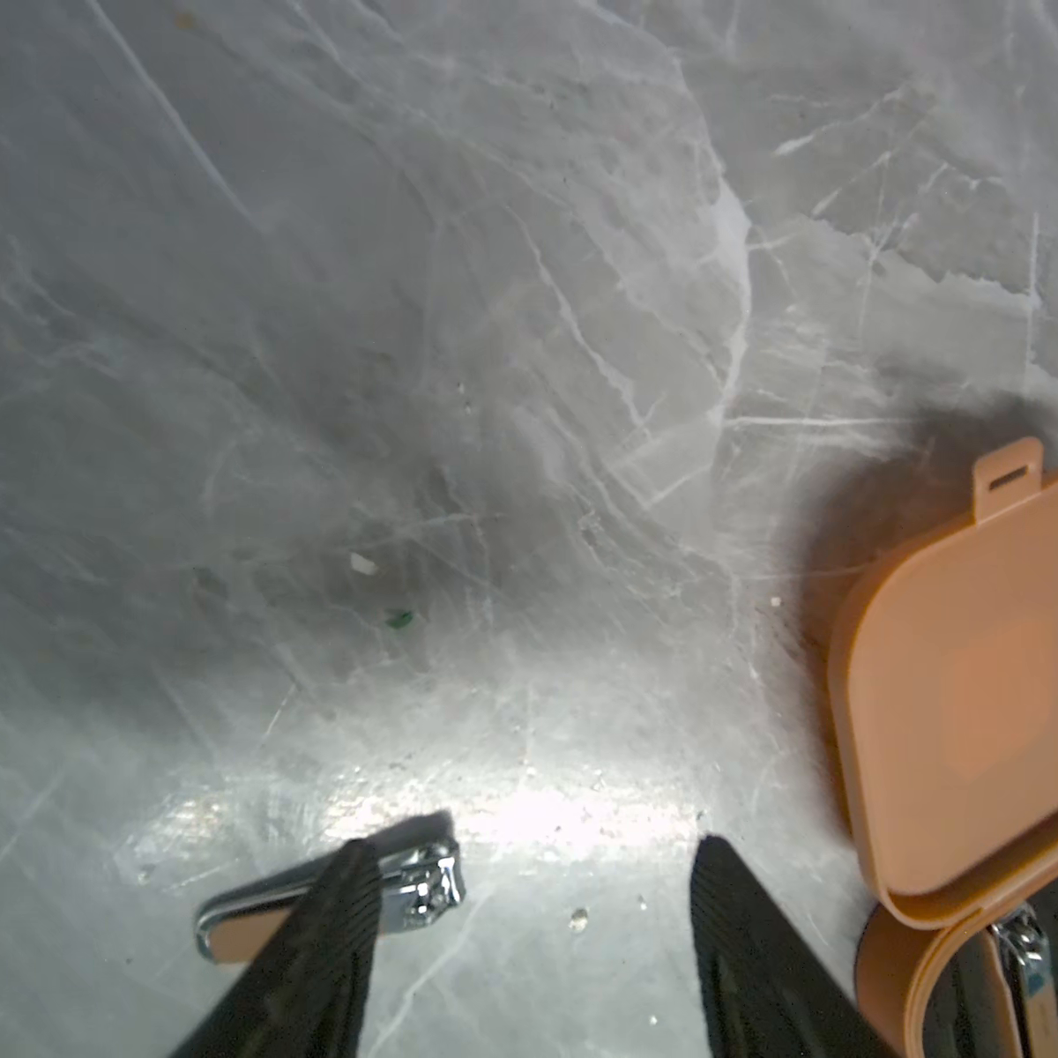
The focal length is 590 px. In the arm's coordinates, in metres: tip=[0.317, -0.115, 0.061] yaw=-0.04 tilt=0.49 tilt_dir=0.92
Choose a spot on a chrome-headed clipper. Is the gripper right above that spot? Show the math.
Chrome-headed clipper: at (424, 885)
Going straight down, the gripper lands at: (488, 743)
Gap right in the picture ≈ -0.016 m
Gap up in the picture ≈ -0.031 m
Picture right, in the arm's axes = (cos(yaw), sin(yaw)) = (cos(-0.04), sin(-0.04)) = (0.999, -0.040)
Picture up, in the arm's axes = (-sin(yaw), cos(yaw)) = (0.040, 0.999)
Move = gap right * picture right + gap up * picture up = -0.016 * (0.999, -0.040) + (-0.031) * (0.040, 0.999) = (-0.017, -0.030) m
Target = tip + move = (0.317, -0.115) + (-0.017, -0.030) = (0.300, -0.145) m
Length of the move = sqrt((-0.017)^2 + (-0.030)^2) = 0.034 m
Lined up (within 0.02 m)? 0.034 >= 0.02, so no
